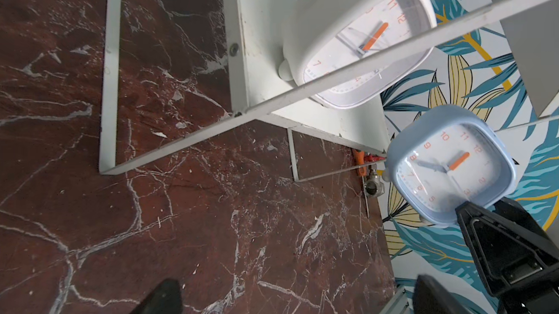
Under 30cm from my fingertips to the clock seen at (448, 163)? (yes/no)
Yes
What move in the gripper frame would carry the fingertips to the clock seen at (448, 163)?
Right by 13.5cm, then down by 5.3cm, then forward by 15.1cm
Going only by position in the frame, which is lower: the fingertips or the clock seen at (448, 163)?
The fingertips
